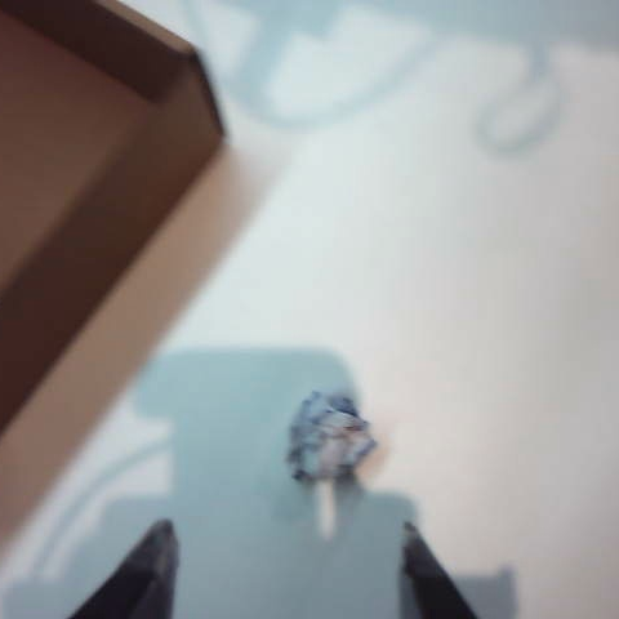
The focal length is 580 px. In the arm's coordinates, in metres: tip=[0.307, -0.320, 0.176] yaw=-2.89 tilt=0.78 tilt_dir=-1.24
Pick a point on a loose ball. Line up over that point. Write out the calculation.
Loose ball: pixel (330, 437)
Spot straight below the gripper: (342, 502)
Gap right in the image ≈ -0.003 m
Gap up in the image ≈ 0.024 m
Image right, in the arm's axes = (cos(yaw), sin(yaw)) = (cos(-2.89), sin(-2.89)) = (-0.969, -0.249)
Image up, in the arm's axes = (-sin(yaw), cos(yaw)) = (0.249, -0.969)
Move = gap right × image right + gap up × image up = -0.003 × (-0.969, -0.249) + 0.024 × (0.249, -0.969) = (0.009, -0.023) m
Target = tip + move = (0.307, -0.320) + (0.009, -0.023) = (0.316, -0.343) m
Length of the move = √(0.009² + (-0.023)²) = 0.025 m
Lined up already (within 0.02 m)? 0.025 ≥ 0.02, so no
